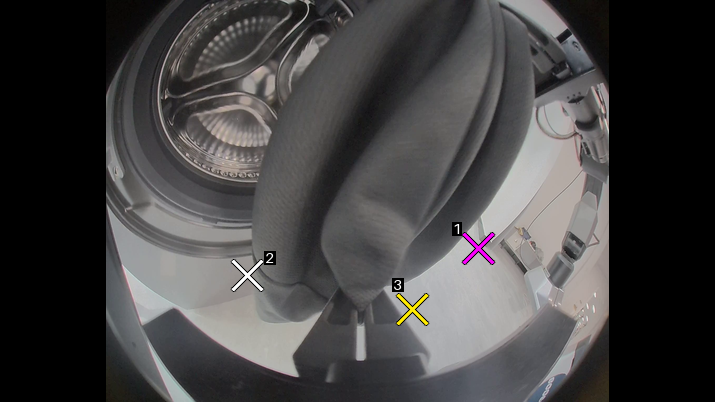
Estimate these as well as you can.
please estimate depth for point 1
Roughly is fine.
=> approx. 112cm
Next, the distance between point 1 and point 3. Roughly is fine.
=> approx. 128cm
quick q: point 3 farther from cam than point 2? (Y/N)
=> Y
